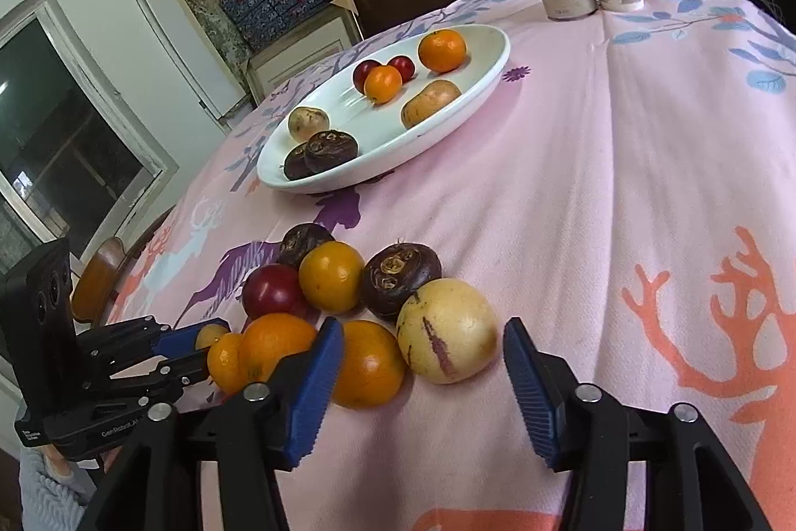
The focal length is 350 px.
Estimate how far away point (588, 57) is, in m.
0.24
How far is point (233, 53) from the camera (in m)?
1.32
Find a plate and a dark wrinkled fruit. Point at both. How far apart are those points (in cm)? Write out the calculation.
Plate: at (388, 145), depth ≈ 20.1 cm
Dark wrinkled fruit: at (397, 271), depth ≈ 15.7 cm
Difference across the image ≈ 7.0 cm
Depth difference = 20.1 − 15.7 = 4.4 cm
Distance = √(difference across the image² + depth difference²) = √(7.0² + 4.4²) = 8.3 cm
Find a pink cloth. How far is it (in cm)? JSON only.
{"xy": [662, 189], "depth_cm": 13.6}
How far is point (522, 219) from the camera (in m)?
0.17
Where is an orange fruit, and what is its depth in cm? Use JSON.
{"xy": [372, 371], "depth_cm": 12.3}
